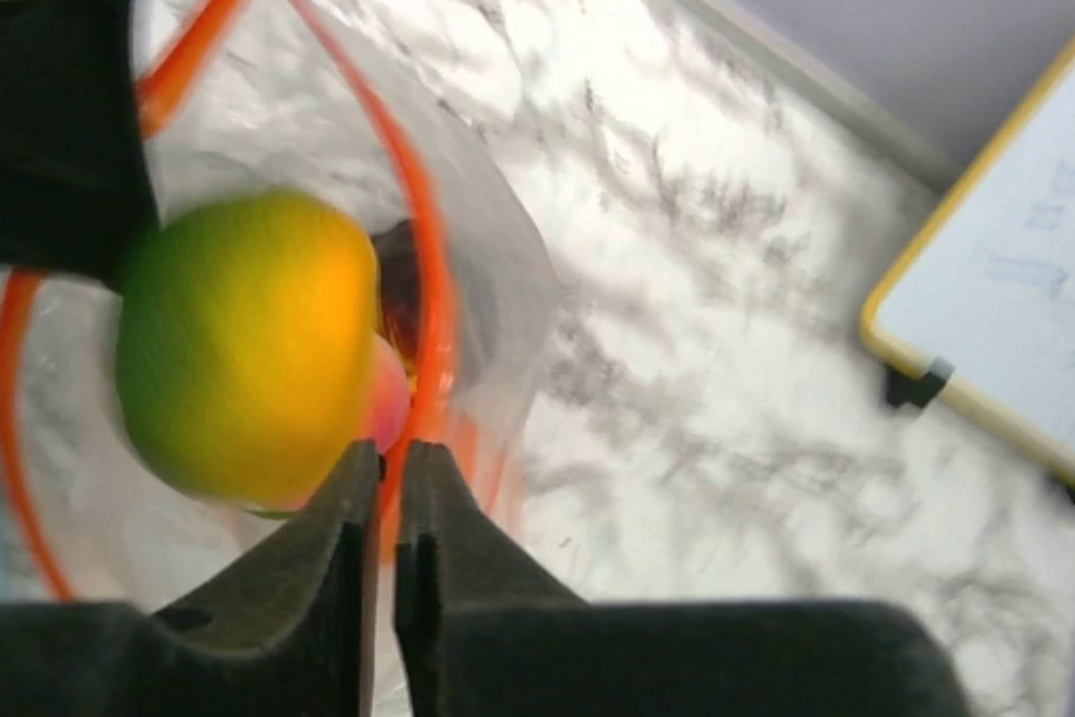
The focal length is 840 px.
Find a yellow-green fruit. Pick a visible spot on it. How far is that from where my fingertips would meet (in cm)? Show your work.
Where the fingertips would meet: pixel (395, 455), depth ≈ 14.9 cm
Yellow-green fruit: pixel (244, 339), depth ≈ 17.5 cm
Forward = object depth - fingertip depth = 17.5 - 14.9 = 2.6 cm
Right of the fingertips ≈ -3.3 cm
Down from the fingertips ≈ -2.1 cm
Total distance = sqrt(forward^2 + right^2 + down^2) = sqrt(2.6^2 + (-3.3)^2 + (-2.1)^2) = 4.7 cm
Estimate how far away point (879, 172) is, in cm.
54.5
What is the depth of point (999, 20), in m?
0.47
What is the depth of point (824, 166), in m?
0.53
